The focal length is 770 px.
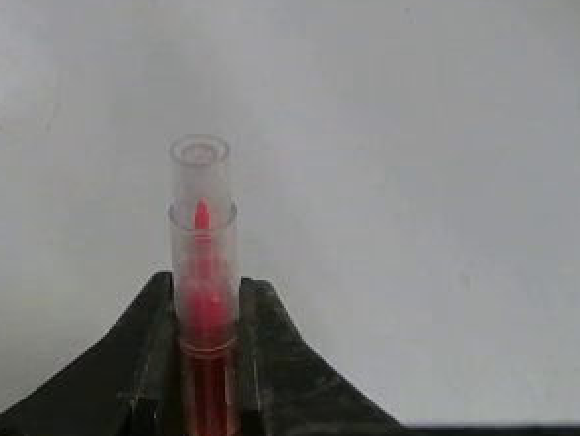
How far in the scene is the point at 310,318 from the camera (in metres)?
0.33

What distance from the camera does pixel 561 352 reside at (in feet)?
1.22

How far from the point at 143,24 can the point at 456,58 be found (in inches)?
6.56

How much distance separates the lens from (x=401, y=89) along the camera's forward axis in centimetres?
38.8

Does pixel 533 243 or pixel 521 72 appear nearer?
pixel 533 243

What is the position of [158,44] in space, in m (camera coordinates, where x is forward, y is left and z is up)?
(0.344, 0.059, 0.078)

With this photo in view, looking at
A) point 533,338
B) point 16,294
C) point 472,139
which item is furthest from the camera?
point 472,139

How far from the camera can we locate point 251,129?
34.7 centimetres

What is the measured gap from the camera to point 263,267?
1.072 feet

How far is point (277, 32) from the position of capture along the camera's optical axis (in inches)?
14.60

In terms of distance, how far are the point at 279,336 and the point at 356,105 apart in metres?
0.28

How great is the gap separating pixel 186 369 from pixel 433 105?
30.3 cm

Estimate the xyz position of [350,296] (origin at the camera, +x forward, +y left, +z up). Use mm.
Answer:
(338, -26, -34)

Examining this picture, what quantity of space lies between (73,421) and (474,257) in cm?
31.1

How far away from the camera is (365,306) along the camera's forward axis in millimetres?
340

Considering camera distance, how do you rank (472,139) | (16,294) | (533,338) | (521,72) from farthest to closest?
(521,72) > (472,139) > (533,338) > (16,294)

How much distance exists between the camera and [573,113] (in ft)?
1.40

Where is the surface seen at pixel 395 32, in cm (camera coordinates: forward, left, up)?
(39.9, -5.4, 9.5)

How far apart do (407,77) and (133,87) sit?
0.14m

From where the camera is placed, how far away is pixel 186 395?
11.4 centimetres

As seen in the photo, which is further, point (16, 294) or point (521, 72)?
point (521, 72)

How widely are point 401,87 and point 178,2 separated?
0.385ft
